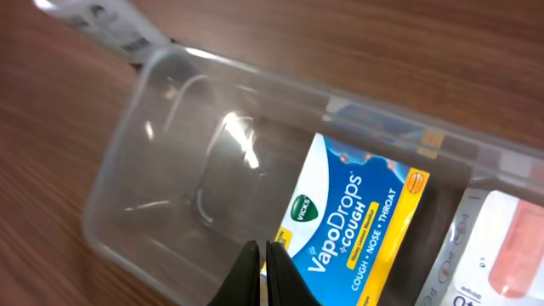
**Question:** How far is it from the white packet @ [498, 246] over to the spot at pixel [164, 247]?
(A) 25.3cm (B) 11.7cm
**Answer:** (A) 25.3cm

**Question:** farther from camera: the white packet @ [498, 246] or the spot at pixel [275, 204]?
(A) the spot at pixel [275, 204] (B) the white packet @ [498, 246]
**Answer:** (A) the spot at pixel [275, 204]

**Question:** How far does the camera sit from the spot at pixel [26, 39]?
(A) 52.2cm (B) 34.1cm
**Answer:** (B) 34.1cm

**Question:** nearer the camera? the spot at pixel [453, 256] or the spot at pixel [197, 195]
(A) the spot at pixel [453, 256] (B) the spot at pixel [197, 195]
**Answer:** (A) the spot at pixel [453, 256]

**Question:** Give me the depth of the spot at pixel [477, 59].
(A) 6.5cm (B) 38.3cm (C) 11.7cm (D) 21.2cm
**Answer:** (D) 21.2cm

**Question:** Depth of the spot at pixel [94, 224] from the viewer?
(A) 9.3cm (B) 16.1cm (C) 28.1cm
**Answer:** (C) 28.1cm

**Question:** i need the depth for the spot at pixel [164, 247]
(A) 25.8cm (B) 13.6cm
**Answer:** (A) 25.8cm

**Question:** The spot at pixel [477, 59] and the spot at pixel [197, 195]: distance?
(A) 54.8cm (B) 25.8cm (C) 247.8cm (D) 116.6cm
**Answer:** (B) 25.8cm

